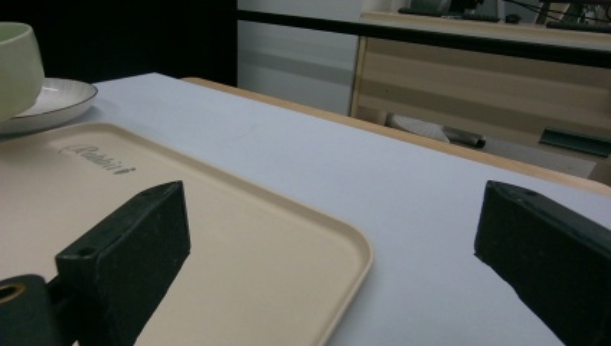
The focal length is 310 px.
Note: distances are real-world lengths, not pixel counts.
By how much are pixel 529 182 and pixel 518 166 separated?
2.81 inches

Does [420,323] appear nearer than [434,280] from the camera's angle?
Yes

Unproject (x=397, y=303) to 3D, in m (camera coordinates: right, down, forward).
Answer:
(0.058, 0.082, 0.196)

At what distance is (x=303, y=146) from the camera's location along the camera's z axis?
39.2 centimetres

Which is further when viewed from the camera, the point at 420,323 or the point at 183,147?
the point at 183,147

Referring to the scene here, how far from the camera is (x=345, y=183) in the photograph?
12.58 inches

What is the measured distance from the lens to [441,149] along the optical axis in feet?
1.473

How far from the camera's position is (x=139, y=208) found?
0.246 feet

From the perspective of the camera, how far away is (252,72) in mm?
1726

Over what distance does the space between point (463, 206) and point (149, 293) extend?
291 mm

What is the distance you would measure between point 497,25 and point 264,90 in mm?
1114

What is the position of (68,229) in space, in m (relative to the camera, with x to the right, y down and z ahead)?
(-0.176, 0.043, 0.232)

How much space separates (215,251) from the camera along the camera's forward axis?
0.731 feet

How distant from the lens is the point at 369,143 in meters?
0.415

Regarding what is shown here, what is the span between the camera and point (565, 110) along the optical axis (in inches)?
42.55

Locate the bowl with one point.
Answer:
(15,65)

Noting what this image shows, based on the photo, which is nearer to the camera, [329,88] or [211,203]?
[211,203]

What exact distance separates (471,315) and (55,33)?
1310mm
